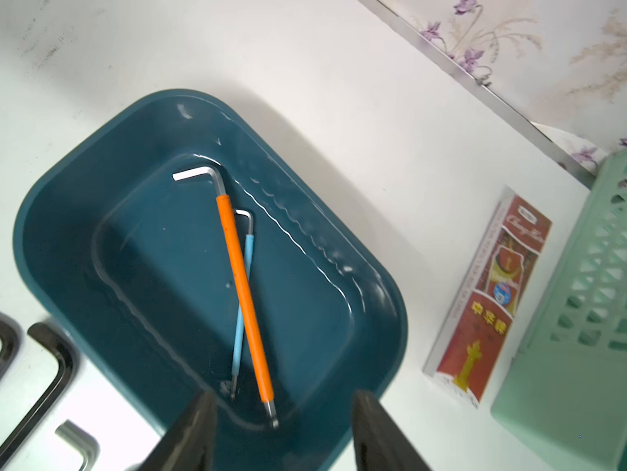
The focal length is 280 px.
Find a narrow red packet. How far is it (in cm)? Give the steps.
Pixel: (477, 325)
Endpoints: (450, 388), (531, 205)
Apparent size = √((531 - 450)² + (388 - 205)²) = 200 px
Real size ≈ 19.8 cm
Distance = focal length · real size / apparent size = 280 · 19.8 / 200 = 27.7 cm
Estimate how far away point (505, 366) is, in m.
0.263
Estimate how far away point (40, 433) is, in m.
0.206
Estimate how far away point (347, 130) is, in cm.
28.4
